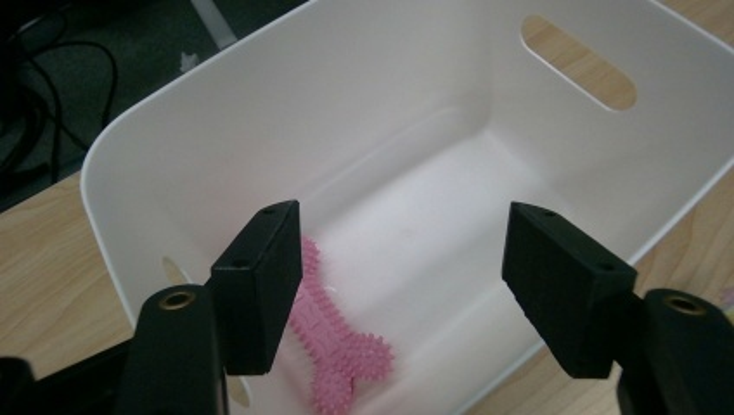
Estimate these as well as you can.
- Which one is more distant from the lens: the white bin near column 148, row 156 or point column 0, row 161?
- point column 0, row 161
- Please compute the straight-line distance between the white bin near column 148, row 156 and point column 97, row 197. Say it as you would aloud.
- thirty-eight millimetres
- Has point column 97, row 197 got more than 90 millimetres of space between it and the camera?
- yes
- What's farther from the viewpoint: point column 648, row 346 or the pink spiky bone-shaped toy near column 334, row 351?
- the pink spiky bone-shaped toy near column 334, row 351
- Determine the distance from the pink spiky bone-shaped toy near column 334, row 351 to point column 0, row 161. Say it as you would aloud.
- one thousand four hundred eighty-one millimetres
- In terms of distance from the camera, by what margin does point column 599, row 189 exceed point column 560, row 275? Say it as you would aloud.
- one hundred seventy-four millimetres
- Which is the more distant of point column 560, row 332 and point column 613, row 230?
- point column 613, row 230
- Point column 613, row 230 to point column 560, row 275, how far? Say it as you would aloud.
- two hundred four millimetres
